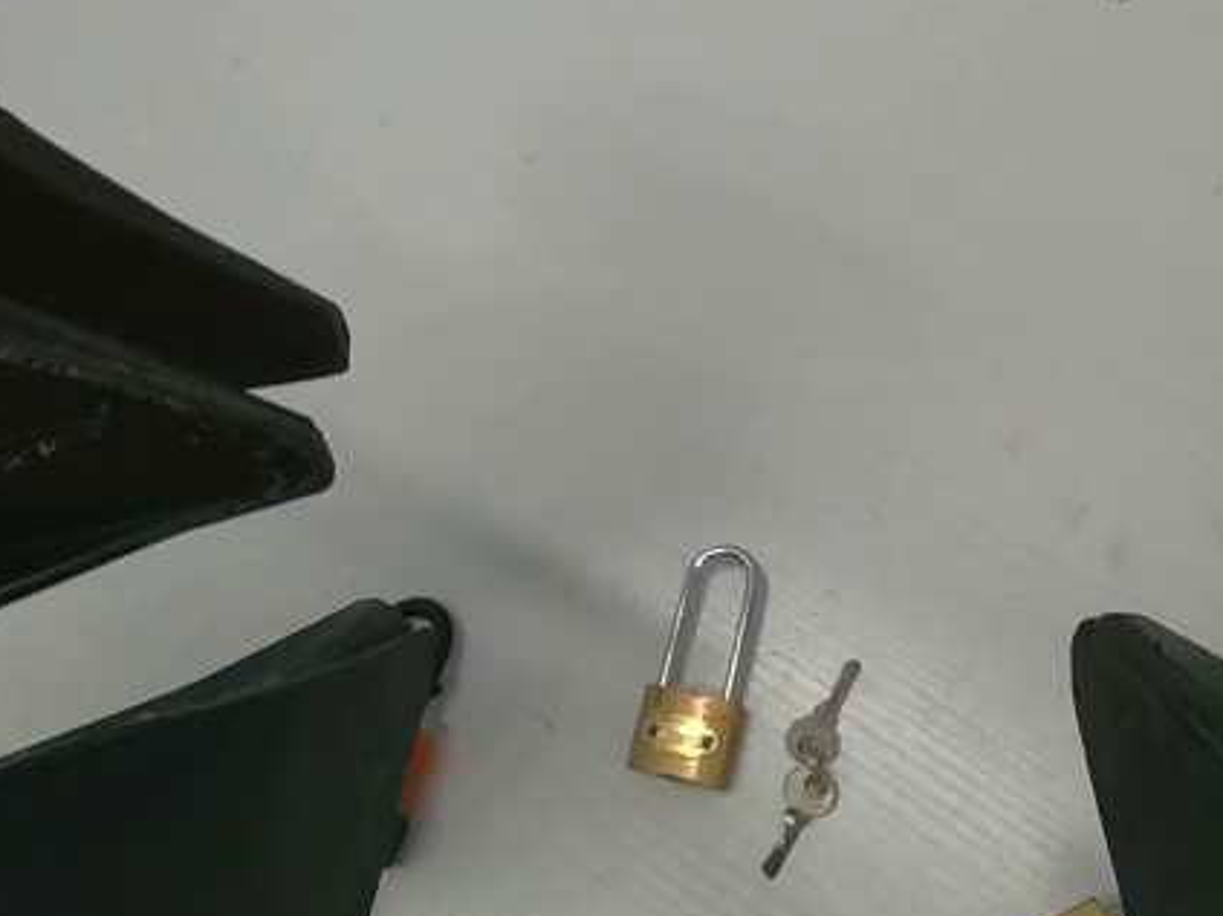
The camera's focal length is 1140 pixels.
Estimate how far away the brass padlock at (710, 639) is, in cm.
35.6
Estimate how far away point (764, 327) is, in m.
0.388
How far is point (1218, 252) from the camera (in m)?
0.360
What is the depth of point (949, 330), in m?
0.372
